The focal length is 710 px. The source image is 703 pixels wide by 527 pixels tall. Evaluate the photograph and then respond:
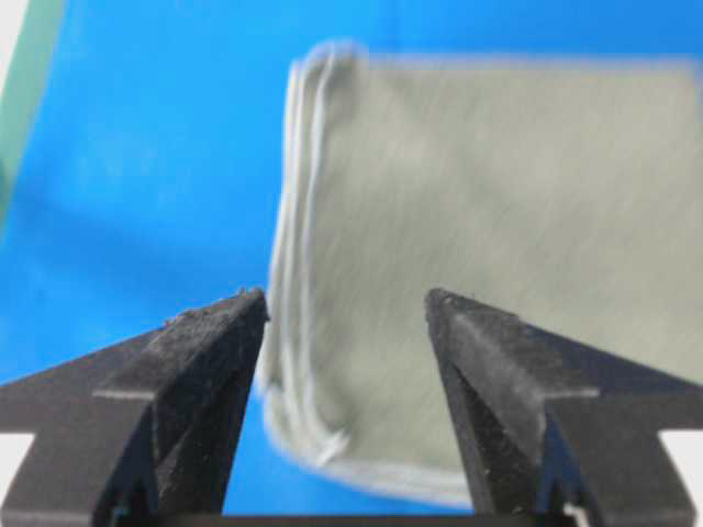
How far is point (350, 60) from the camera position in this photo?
1.427 ft

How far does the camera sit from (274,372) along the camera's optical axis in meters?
0.365

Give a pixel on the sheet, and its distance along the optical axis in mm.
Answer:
(395, 231), 396 mm

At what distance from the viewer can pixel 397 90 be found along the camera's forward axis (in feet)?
1.405

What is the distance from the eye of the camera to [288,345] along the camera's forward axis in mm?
369

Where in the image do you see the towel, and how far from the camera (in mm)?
(483, 220), 399 mm

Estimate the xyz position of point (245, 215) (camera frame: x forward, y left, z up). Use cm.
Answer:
(41.6, 5.9, 3.4)

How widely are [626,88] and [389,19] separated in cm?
15.4

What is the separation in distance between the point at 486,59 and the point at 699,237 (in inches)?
6.47

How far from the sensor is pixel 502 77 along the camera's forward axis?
43.4 centimetres

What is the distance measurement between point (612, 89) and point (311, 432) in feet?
0.888

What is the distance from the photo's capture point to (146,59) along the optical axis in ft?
1.505

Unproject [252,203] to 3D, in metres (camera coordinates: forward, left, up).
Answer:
(0.419, 0.056, 0.041)

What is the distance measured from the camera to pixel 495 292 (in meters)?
0.384

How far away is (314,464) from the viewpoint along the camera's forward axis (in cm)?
35.5

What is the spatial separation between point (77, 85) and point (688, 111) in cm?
37.7
